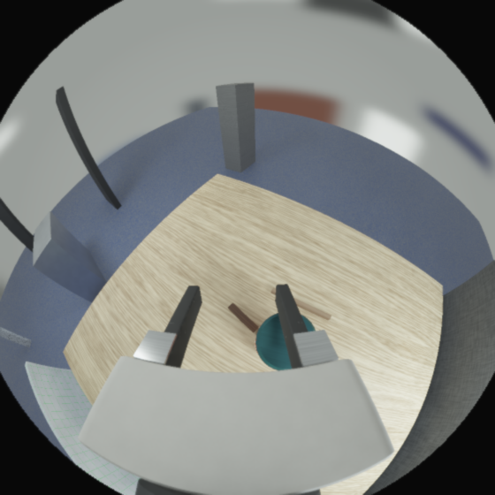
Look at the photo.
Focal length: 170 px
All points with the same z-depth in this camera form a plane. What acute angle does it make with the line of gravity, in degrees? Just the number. 57
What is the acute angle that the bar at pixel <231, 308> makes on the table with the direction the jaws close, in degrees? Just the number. 46
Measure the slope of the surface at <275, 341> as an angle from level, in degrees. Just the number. 0
